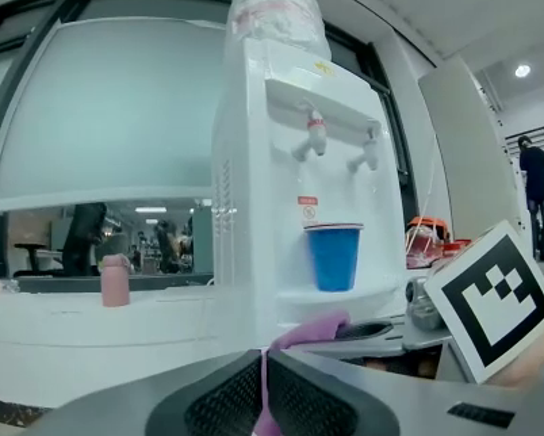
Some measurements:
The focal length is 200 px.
In this photo, of the spot at x=347, y=220 and the spot at x=252, y=302, the more distant one is the spot at x=347, y=220.
In this photo, of the spot at x=345, y=266 and the spot at x=363, y=240, the more distant one is the spot at x=363, y=240.
In this photo, of the spot at x=363, y=325 and the spot at x=363, y=161, the more distant one is the spot at x=363, y=161.
The depth of the spot at x=389, y=190 is 0.351m.
